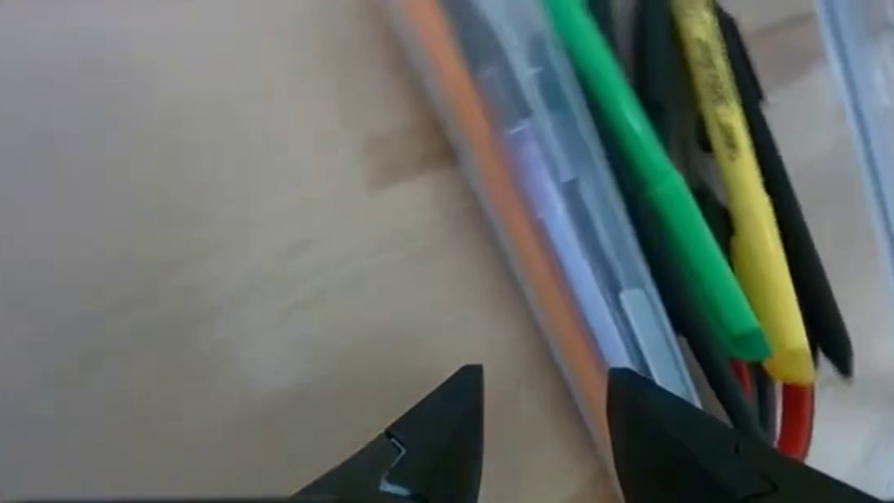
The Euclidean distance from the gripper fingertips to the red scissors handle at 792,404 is 8.8 centimetres.
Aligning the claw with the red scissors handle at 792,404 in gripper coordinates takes 7.5 centimetres right and 2.6 centimetres down.
